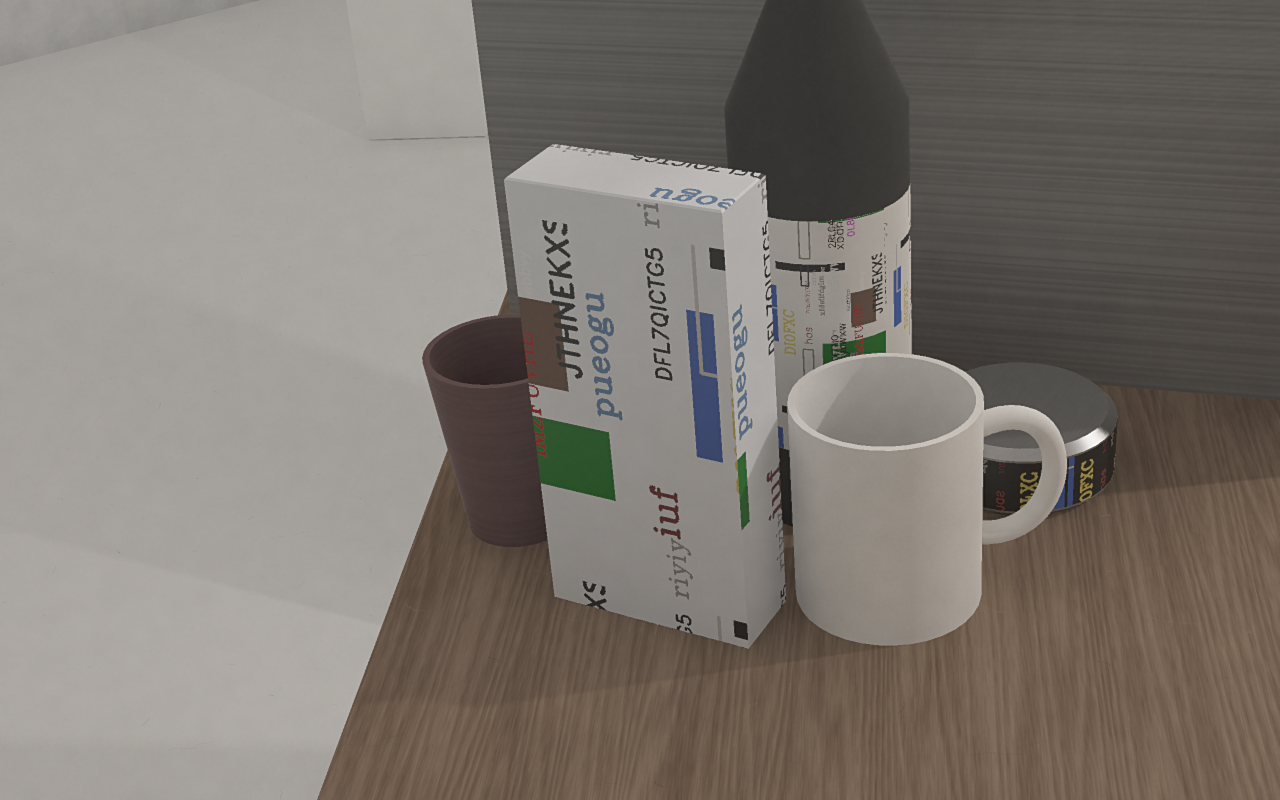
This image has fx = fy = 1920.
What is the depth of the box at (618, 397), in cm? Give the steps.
Physical size ~ 9.9 cm
Opposite edges: (531, 402), (775, 390)
Size in pixels = sqrt((775 - 531)**2 + (402 - 390)**2) = 244 px
Distance from the camera = focal length * physical size / size in pixels = 1920 * 9.9 / 244 = 77.9 cm
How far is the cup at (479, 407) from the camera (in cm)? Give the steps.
Physical size ~ 10.0 cm
Opposite edges: (469, 321), (496, 545)
Size in pixels = sqrt((496 - 469)**2 + (545 - 321)**2) = 226 px
Distance from the camera = focal length * physical size / size in pixels = 1920 * 10.0 / 226 = 85.0 cm
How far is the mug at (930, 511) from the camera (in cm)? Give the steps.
Physical size ~ 11.5 cm
Opposite edges: (923, 356), (936, 637)
Size in pixels = sqrt((936 - 923)**2 + (637 - 356)**2) = 281 px
Distance from the camera = focal length * physical size / size in pixels = 1920 * 11.5 / 281 = 78.6 cm
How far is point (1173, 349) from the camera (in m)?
0.92
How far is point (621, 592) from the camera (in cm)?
80.2
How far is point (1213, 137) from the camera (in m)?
0.86
